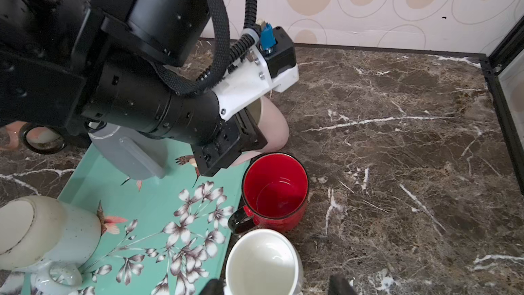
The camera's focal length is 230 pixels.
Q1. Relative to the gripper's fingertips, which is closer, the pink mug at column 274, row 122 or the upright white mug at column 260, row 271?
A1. The upright white mug.

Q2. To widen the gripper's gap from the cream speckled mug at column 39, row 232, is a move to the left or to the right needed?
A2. Right.

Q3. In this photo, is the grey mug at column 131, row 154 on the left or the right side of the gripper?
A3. Left.

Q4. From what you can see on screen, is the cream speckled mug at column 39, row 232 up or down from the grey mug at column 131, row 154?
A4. Down.

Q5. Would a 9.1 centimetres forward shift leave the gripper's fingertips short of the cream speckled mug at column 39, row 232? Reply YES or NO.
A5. YES.

